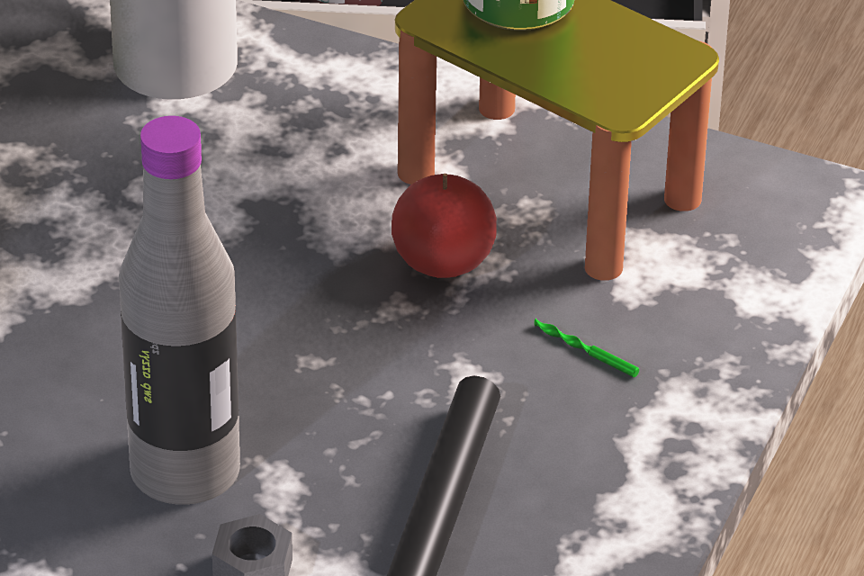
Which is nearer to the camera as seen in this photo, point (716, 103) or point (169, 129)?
point (169, 129)

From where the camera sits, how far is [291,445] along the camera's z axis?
6.302ft

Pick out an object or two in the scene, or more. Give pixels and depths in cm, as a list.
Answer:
- nut (249, 542): 185.2 cm

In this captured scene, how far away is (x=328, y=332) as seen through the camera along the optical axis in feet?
6.53

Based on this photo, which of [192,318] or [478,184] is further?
[478,184]

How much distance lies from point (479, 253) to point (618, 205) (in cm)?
8.4

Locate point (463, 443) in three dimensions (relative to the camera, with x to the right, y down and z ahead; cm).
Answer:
(1.7, 8.4, 188.9)

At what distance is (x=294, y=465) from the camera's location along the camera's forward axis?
190.9 cm

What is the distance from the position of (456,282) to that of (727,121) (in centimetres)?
162.7

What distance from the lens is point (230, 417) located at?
1865 mm

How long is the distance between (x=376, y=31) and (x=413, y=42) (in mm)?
1137

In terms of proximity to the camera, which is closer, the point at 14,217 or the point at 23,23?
the point at 14,217

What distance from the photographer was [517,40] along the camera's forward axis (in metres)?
2.02

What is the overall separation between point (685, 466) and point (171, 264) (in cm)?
32.0

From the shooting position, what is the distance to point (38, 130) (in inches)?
83.69

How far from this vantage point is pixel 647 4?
327.5cm

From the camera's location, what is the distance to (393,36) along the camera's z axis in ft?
10.36

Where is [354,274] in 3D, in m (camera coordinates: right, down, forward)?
(-0.045, -0.008, 2.030)
